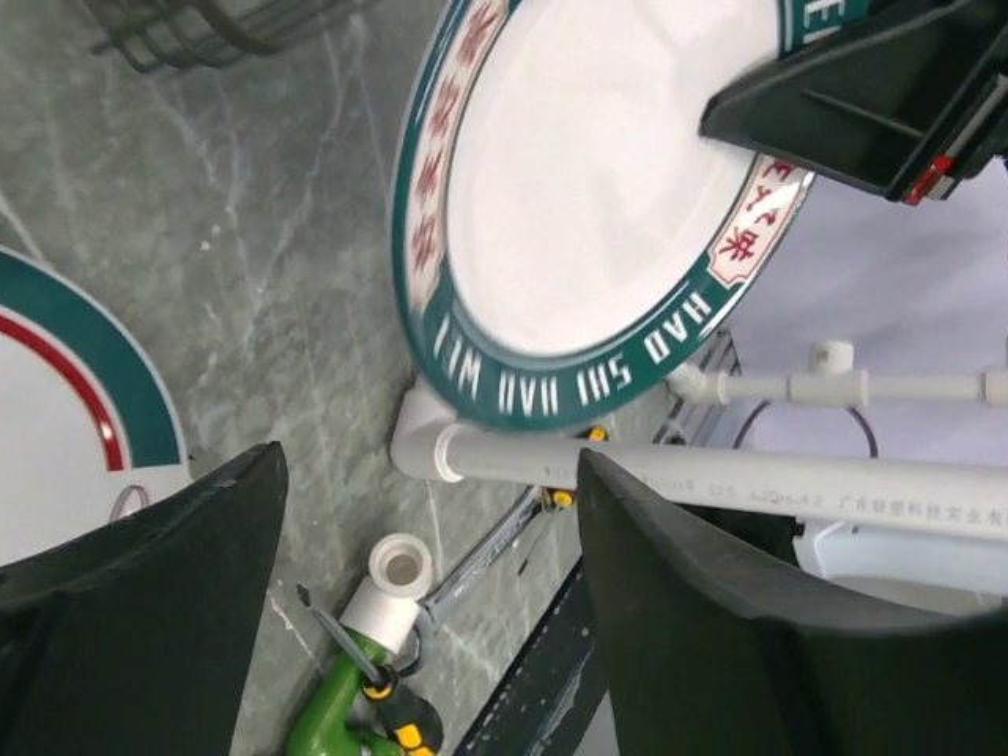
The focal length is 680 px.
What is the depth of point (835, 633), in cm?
4.7
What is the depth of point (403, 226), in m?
0.169
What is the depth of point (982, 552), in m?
0.454
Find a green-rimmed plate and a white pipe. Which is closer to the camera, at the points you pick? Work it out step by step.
Green-rimmed plate: at (586, 224), depth ≈ 23.9 cm
White pipe: at (378, 615), depth ≈ 36.9 cm
Comparison: 23.9 < 36.9
Closer to the camera: green-rimmed plate
